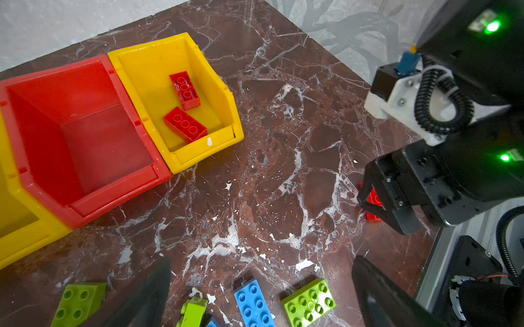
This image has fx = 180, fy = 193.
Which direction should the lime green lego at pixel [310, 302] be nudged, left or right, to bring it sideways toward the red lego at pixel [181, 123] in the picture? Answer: left
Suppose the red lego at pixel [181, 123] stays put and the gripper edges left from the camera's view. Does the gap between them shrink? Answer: yes
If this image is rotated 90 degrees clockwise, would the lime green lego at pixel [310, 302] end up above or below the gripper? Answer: below
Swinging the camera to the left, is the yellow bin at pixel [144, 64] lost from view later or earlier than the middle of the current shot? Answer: later
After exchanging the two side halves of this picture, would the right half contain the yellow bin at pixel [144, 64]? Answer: yes
